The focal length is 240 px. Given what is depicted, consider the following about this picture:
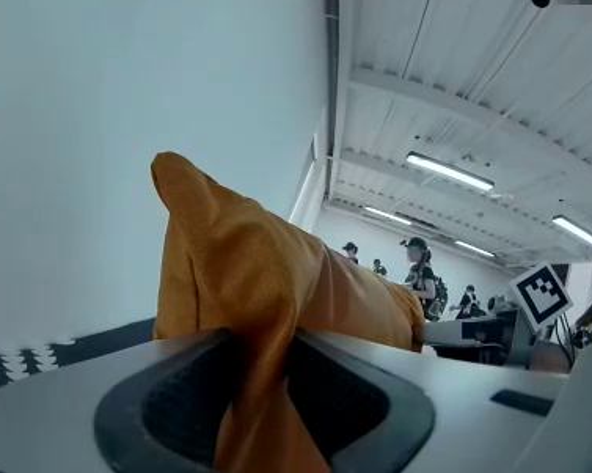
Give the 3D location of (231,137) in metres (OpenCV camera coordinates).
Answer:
(-0.229, -0.360, 0.793)

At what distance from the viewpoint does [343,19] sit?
1358mm

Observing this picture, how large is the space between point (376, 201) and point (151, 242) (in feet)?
16.673

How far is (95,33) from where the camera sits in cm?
20.9

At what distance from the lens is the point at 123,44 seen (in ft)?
0.878

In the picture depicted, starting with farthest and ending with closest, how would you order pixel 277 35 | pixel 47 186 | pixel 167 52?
pixel 277 35
pixel 167 52
pixel 47 186

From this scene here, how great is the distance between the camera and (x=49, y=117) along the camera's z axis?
8.16 inches

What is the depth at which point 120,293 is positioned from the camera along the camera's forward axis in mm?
502

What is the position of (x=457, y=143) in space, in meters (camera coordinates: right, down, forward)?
(2.073, -1.106, 2.634)

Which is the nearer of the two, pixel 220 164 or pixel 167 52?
pixel 167 52

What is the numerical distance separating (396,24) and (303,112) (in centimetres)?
107.2

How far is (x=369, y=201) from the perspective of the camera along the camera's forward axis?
511.2 centimetres

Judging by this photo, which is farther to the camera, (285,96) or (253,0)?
(285,96)

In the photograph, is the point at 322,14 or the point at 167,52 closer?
the point at 167,52

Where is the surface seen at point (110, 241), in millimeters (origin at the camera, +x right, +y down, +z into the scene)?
(-400, 19, 425)

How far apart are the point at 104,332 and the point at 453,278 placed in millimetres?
6573

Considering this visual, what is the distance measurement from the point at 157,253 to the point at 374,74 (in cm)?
243.1

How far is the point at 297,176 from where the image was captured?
2.227 meters

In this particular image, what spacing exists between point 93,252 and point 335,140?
3419 millimetres

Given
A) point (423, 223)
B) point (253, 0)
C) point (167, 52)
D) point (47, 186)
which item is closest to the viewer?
point (47, 186)

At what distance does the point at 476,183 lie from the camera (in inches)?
102.70

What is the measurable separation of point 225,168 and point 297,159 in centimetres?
124.4

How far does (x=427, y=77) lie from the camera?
72.79 inches
